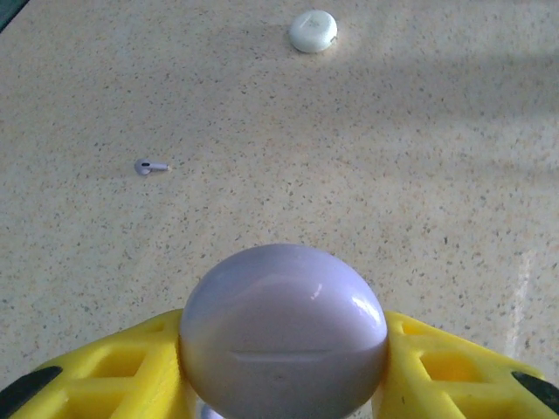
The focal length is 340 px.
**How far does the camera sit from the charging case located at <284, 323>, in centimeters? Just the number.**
6.7

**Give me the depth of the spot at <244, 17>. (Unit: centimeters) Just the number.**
39.7

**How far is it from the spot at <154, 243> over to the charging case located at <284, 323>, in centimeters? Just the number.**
26.2

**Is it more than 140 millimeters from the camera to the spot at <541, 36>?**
yes

